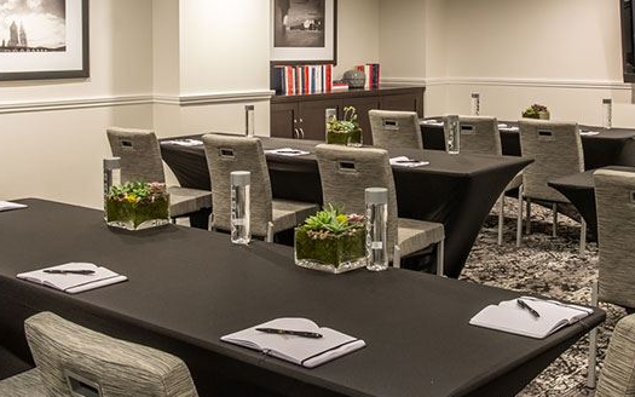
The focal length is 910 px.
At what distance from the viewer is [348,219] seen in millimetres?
2745

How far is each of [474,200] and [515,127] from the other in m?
2.56

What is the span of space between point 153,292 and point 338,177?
2046 mm

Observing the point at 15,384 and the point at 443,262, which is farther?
the point at 443,262

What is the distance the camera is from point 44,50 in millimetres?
6582

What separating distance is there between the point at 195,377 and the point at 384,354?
703 mm

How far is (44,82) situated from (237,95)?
1661 millimetres

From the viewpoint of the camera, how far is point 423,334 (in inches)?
83.7

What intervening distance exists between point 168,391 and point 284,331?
1.91ft

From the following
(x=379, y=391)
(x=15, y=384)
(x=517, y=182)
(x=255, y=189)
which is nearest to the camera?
(x=379, y=391)

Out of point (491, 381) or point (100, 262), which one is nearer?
point (491, 381)

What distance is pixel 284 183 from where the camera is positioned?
5363 millimetres

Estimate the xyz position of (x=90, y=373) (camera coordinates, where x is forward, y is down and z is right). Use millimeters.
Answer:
(1613, 307, -401)

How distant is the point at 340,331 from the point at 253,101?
577 centimetres

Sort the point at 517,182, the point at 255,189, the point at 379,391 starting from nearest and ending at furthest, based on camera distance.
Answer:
the point at 379,391
the point at 255,189
the point at 517,182

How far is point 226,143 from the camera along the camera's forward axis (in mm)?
4704

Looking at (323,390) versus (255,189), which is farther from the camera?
(255,189)

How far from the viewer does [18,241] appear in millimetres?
3082

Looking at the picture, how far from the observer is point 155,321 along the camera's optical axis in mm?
2219

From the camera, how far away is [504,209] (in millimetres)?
7850

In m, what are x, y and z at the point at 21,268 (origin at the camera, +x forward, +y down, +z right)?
(2.74, 0.21, -0.90)

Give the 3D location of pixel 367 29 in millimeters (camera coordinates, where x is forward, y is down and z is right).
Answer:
(10211, -1920, 563)

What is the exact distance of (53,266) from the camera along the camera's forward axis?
272 centimetres
